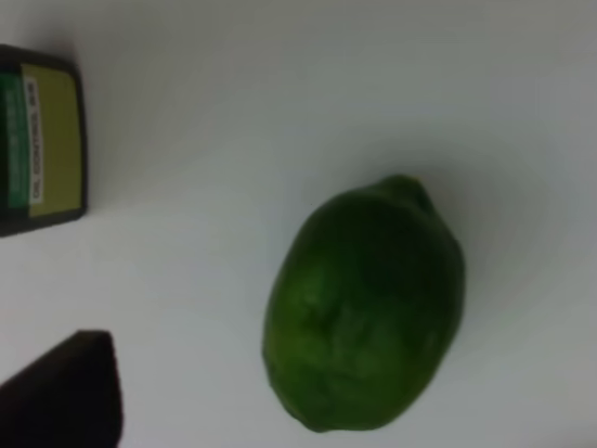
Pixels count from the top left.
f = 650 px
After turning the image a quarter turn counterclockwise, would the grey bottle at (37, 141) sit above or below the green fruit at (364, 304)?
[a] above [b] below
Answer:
[b]
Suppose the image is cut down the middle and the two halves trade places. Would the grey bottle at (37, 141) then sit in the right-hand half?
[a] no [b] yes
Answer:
[b]
